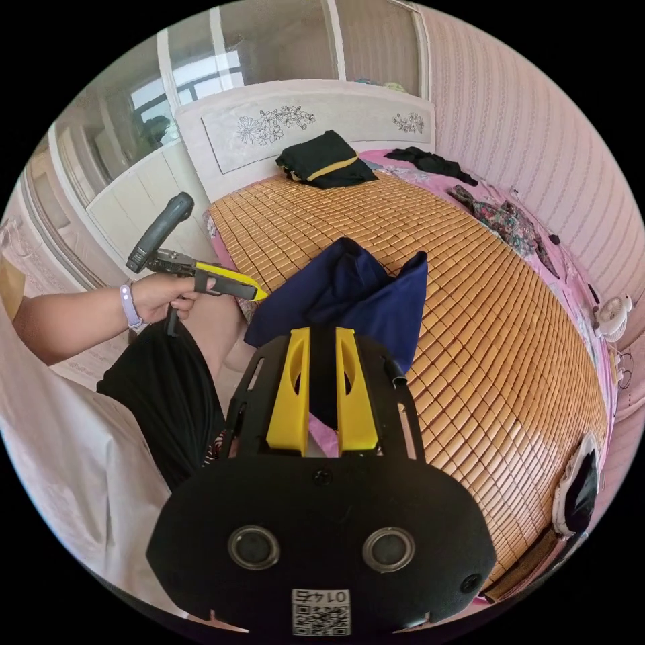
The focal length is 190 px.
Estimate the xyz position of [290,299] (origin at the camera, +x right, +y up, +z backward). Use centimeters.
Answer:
(-6.1, 5.8, -37.2)

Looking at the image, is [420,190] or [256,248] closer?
[256,248]

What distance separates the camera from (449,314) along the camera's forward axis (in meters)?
0.348

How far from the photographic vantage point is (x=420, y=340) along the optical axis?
12.85 inches

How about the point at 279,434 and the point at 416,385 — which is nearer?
the point at 279,434

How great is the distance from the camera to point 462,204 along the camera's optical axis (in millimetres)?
602

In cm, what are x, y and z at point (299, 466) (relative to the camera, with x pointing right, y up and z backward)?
(-0.6, -4.0, -4.6)

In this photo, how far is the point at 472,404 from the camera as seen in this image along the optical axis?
0.856 ft

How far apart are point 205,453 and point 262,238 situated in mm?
551

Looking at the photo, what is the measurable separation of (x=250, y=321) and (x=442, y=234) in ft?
2.007

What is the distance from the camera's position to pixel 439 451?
233 mm

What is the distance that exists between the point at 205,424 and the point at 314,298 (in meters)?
0.307

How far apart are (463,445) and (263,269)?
1.822 feet

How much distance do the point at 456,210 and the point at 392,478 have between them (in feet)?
3.021

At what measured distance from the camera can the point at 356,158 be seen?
677 mm

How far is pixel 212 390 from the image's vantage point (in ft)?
1.030

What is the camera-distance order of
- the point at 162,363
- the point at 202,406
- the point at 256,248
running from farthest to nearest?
1. the point at 256,248
2. the point at 202,406
3. the point at 162,363

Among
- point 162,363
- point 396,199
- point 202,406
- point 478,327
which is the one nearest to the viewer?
point 162,363

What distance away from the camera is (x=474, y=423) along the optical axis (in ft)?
0.803

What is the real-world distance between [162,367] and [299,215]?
1.866 feet

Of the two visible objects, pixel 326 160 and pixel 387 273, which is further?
pixel 326 160

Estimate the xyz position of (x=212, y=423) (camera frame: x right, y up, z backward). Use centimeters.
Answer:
(-20.3, -17.7, -29.5)

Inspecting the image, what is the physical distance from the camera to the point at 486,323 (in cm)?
33.2
